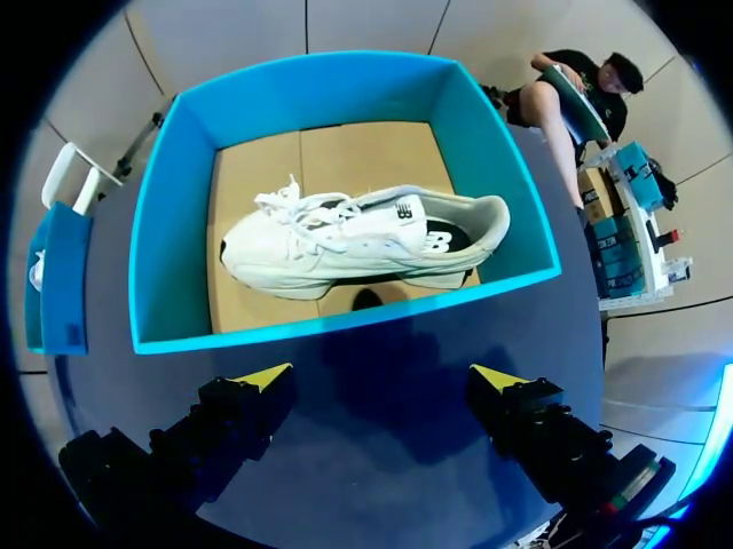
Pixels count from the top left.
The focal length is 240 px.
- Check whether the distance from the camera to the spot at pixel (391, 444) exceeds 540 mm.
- nope
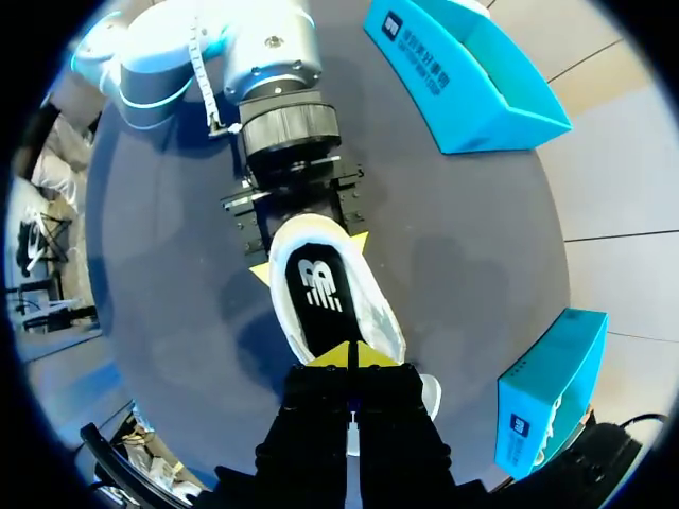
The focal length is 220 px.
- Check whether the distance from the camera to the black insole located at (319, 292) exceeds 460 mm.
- nope
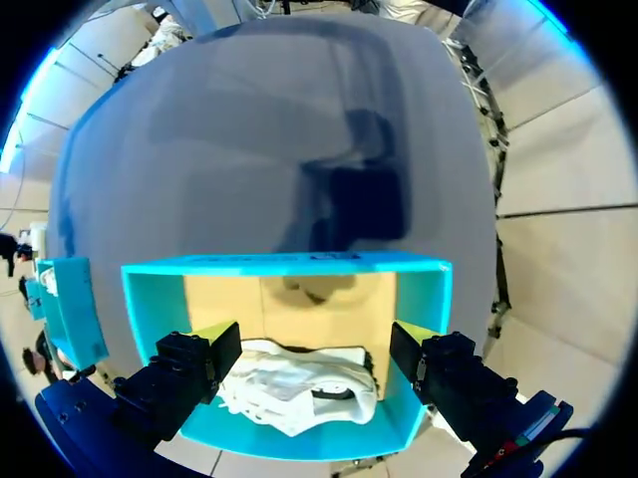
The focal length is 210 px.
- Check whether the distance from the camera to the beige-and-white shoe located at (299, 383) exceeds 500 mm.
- nope
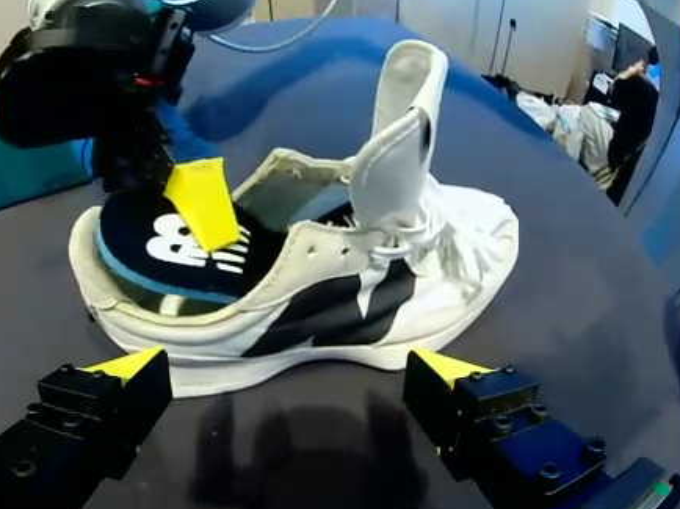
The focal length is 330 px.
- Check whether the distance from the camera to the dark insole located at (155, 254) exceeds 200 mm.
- nope
